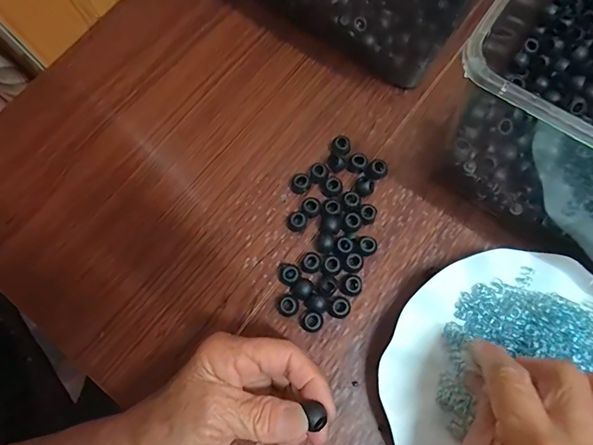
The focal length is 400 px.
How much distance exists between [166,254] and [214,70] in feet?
0.55

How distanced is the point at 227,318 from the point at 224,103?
18.1 centimetres

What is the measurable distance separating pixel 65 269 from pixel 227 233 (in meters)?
0.13

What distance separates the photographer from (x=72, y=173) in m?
0.33

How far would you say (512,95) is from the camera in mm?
178

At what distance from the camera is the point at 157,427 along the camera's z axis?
0.706ft

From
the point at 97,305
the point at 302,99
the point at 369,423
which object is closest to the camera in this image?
the point at 369,423

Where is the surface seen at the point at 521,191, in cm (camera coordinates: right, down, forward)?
(16.4, -2.3, 28.9)

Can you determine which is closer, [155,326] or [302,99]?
[155,326]

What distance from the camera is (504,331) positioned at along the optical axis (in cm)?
26.9

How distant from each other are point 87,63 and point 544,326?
0.43 m

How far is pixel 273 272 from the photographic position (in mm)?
301

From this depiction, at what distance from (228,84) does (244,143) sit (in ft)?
0.20

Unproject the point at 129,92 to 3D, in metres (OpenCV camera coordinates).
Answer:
(-0.148, -0.114, 0.348)

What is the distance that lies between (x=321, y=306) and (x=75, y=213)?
213 mm

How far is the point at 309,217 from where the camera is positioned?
0.30 meters

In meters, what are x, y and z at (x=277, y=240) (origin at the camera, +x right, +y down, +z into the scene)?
(-0.015, 0.014, 0.308)

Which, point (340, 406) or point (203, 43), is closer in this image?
point (340, 406)

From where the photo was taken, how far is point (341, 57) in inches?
13.13

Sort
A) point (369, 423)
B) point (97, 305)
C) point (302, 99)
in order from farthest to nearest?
point (302, 99) > point (97, 305) > point (369, 423)

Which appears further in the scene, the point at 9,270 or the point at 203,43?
the point at 203,43

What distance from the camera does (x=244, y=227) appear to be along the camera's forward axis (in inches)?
12.32

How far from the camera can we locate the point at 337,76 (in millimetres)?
341
